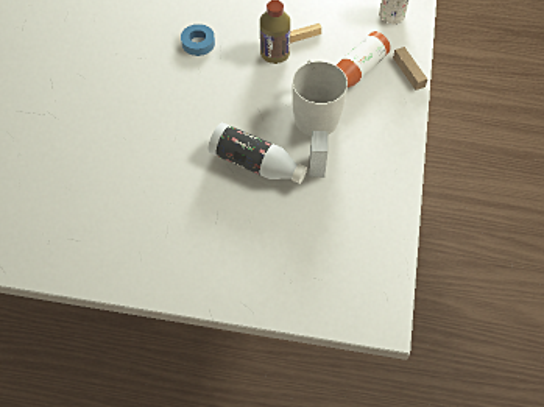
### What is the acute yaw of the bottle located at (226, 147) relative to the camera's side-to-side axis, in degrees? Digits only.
27

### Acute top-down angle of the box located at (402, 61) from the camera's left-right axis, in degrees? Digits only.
66

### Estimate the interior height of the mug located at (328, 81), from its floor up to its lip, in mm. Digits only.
99

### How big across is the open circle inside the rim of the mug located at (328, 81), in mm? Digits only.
90

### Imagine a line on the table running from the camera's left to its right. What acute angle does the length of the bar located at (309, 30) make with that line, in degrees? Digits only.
21

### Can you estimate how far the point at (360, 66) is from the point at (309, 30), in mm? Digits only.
146

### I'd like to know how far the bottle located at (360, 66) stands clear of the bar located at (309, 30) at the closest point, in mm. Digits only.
85

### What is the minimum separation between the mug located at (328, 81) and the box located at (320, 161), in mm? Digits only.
38

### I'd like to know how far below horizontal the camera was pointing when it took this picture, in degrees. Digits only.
60

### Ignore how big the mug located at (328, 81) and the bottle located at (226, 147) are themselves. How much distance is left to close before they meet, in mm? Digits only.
64

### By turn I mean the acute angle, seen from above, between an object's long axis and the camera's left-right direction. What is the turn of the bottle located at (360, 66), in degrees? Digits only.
49

